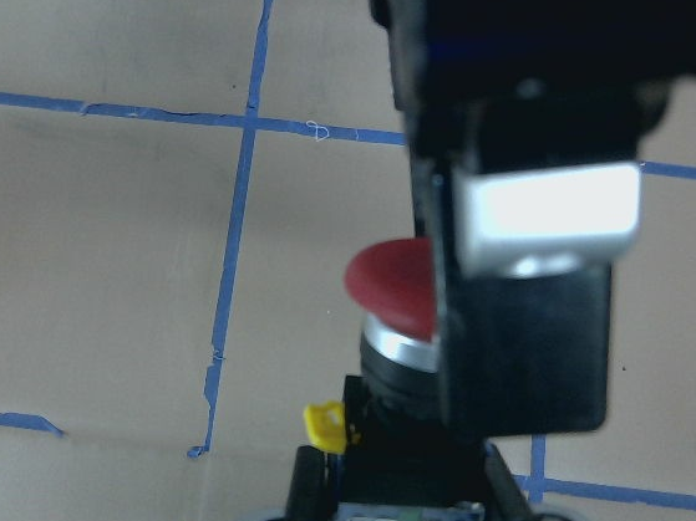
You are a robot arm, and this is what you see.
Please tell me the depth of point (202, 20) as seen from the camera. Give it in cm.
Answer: around 47.5 cm
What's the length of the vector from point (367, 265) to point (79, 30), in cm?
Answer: around 45.7 cm
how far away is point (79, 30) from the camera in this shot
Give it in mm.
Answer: around 473 mm
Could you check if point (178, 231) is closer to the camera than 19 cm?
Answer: nope
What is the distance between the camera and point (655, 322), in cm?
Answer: around 42.6 cm
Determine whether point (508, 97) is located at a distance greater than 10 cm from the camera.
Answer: nope
